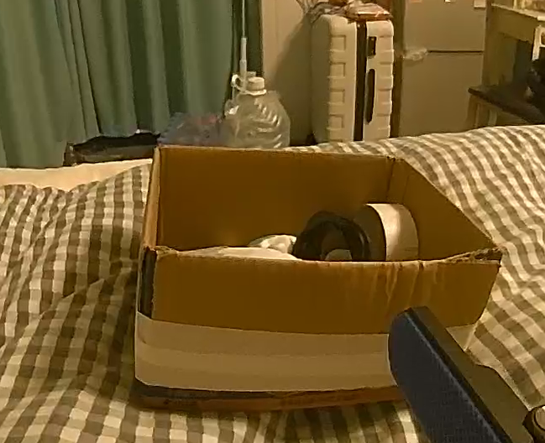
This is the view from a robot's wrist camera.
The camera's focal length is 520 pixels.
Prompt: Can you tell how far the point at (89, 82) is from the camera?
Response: Somewhere near 7.1 feet.

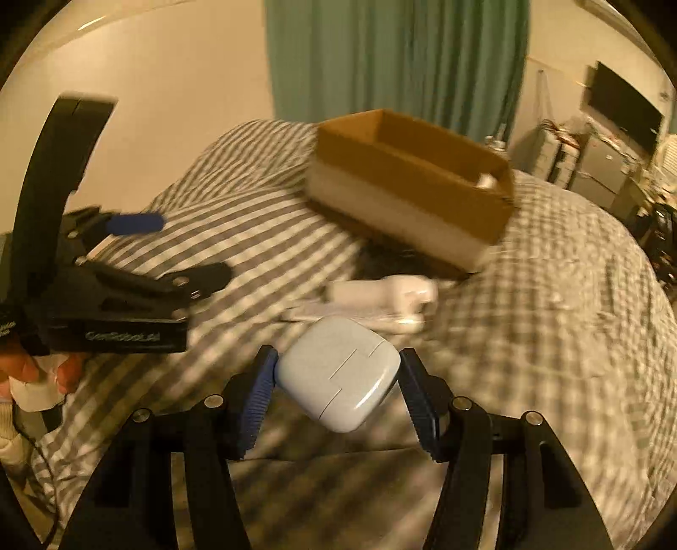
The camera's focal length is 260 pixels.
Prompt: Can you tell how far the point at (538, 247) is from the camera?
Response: Somewhere near 0.8 feet.

